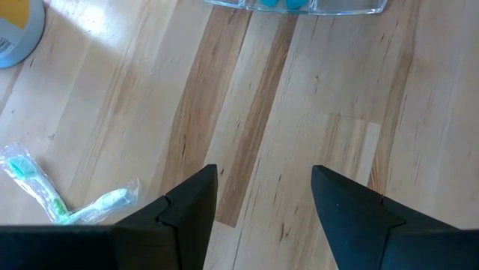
approach-axis distance from the jaw tips to the wrapped toothbrush @ x=67, y=206 (cm): 10
the wrapped toothbrush @ x=67, y=206 height off gripper centerline, wrist view (cm; count down as positive): +9
the wrapped toothbrush @ x=67, y=206 lateral side relative to the gripper: left
